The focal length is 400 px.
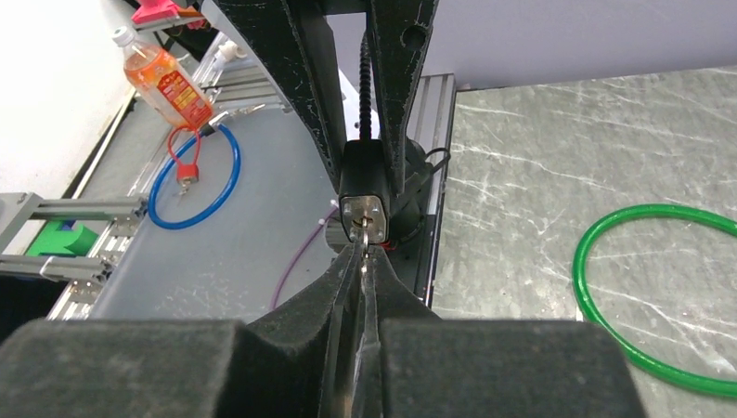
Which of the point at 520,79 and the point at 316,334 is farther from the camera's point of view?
the point at 520,79

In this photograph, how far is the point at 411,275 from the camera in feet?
1.567

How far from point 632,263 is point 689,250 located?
56mm

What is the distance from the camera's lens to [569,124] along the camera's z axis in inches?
21.25

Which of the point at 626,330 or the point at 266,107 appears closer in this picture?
the point at 626,330

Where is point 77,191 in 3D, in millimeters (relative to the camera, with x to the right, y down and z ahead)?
(-1621, -96, 2266)

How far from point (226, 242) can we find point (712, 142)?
25.51 inches

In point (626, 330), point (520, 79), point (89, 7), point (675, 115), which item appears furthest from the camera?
point (89, 7)

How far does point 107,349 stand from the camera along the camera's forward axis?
0.108ft

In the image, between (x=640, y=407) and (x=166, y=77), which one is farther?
(x=166, y=77)

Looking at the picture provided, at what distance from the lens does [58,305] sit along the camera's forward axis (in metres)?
0.642

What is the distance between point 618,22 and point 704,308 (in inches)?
14.99

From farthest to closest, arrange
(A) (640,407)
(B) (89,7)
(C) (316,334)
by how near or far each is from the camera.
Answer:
1. (B) (89,7)
2. (C) (316,334)
3. (A) (640,407)

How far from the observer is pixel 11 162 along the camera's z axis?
2011 millimetres

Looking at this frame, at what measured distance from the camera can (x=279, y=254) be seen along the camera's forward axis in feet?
1.830

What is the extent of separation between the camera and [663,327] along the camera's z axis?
0.372 m

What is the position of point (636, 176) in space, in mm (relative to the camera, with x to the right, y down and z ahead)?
(318, -38, 466)

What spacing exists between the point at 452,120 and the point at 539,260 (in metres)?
0.263

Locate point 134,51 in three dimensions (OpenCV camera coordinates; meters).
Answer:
(-0.404, -0.271, 0.695)

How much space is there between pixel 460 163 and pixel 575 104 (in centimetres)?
18.3

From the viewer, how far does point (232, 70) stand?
2.985ft

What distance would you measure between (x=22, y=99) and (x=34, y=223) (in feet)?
5.979

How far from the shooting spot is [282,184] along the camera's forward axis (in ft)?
2.091
